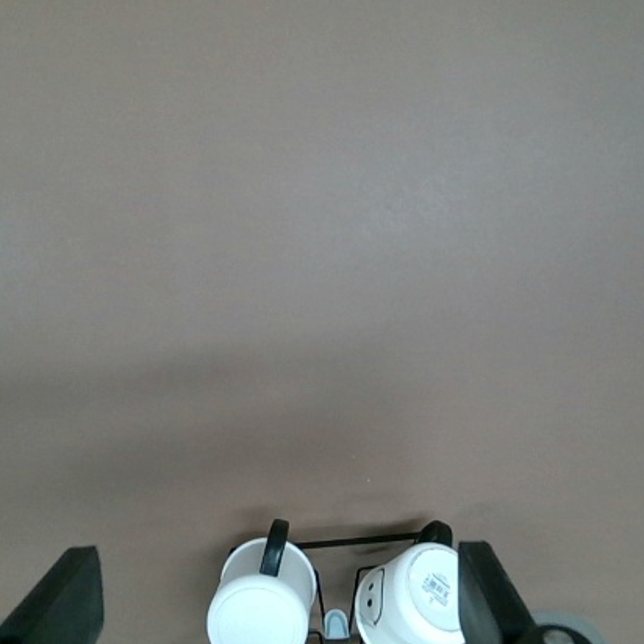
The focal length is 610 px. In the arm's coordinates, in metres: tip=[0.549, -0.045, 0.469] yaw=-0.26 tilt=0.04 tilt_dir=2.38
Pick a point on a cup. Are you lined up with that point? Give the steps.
Cup: at (260, 608)
Where the gripper would land: (320, 346)
Error right in the image ≈ -0.050 m
Error up in the image ≈ -0.207 m
Image right, in the arm's axes = (cos(yaw), sin(yaw)) = (cos(-0.26), sin(-0.26)) = (0.966, -0.257)
Image up, in the arm's axes = (-sin(yaw), cos(yaw)) = (0.257, 0.966)
Move = error right × image right + error up × image up = -0.050 × (0.966, -0.257) + (-0.207) × (0.257, 0.966) = (-0.101, -0.187) m
Goal = tip + move = (0.549, -0.045) + (-0.101, -0.187) = (0.448, -0.232) m
Length of the move = √((-0.101)² + (-0.187)²) = 0.213 m
Lined up (within 0.02 m)? 0.213 ≥ 0.02, so no
